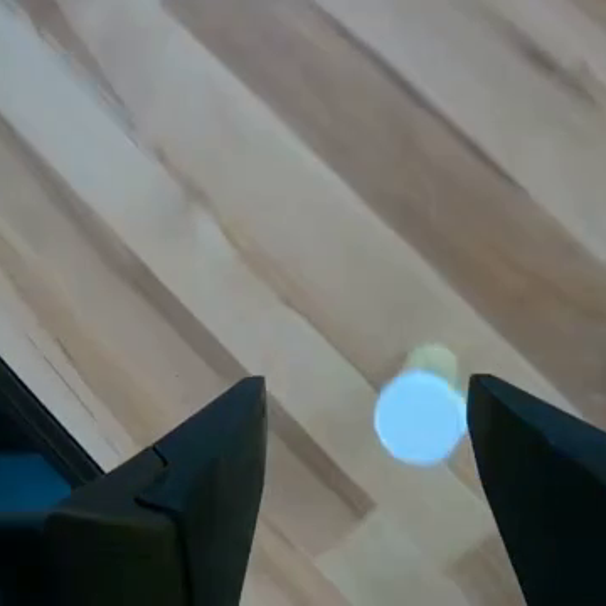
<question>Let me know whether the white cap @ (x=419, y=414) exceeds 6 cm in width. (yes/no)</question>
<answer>no</answer>
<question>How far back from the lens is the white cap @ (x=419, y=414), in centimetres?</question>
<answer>16.4</answer>
